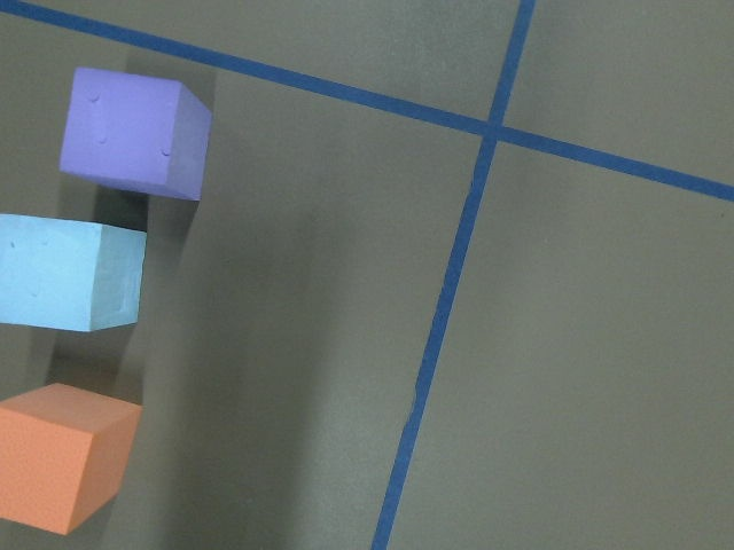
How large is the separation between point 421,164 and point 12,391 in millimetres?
315

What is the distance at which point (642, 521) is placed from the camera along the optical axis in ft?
1.161

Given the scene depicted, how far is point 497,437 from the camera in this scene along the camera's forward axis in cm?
35.4

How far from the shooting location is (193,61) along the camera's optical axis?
0.355 meters

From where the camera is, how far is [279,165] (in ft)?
1.164

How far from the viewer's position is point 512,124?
0.354 meters

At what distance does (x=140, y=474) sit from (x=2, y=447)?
90mm

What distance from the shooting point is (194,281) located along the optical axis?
13.96 inches

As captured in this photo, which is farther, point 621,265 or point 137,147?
point 621,265

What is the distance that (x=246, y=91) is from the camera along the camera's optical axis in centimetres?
35.5

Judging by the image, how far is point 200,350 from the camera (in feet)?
1.163

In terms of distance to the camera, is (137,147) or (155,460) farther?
(155,460)

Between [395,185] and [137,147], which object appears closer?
[137,147]

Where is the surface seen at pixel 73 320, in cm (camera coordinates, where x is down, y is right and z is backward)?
(2.6, -16.1, -29.0)

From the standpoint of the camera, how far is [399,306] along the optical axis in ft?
1.162

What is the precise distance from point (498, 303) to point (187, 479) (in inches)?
9.44

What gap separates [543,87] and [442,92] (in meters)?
0.068

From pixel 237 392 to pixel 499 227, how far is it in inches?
8.15

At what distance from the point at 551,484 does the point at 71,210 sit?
1.215 feet

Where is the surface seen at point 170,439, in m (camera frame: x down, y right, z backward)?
(0.112, -0.132, -0.355)

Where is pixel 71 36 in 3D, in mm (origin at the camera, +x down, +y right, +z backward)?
(-160, -199, -355)
